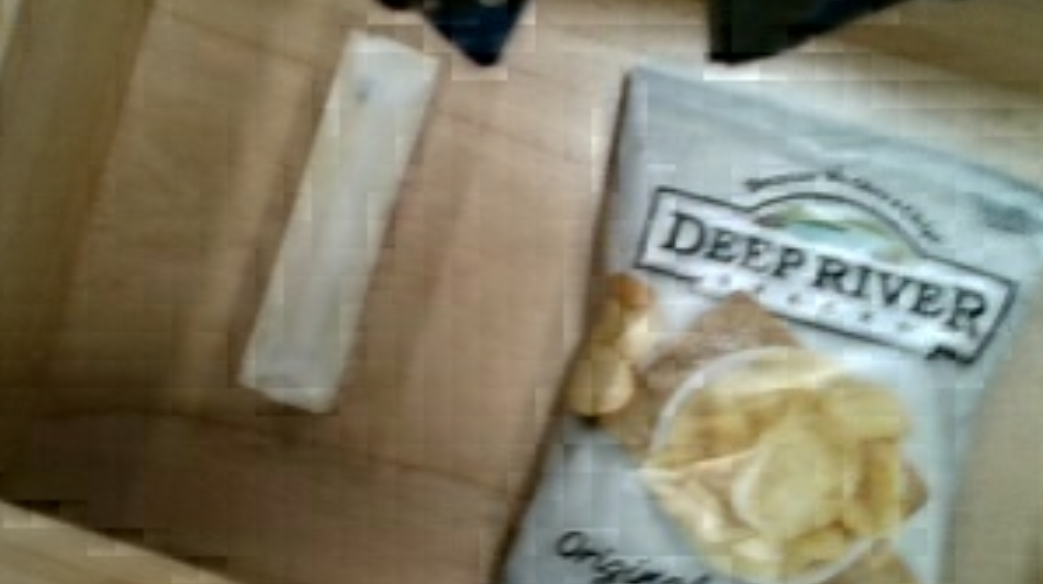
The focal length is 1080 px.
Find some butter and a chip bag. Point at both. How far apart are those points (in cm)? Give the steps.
Butter: pixel (337, 218), depth: about 33.5 cm
Chip bag: pixel (789, 400), depth: about 31.2 cm
Difference in the image plane: about 14.3 cm
Depth difference = 33.5 - 31.2 = 2.3 cm
Straight-line distance = sqrt(difference in the image plane^2 + depth difference^2) = sqrt(14.3^2 + 2.3^2) = 14.5 cm
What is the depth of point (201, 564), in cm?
37.0
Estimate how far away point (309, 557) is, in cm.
36.6
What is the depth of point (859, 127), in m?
0.342
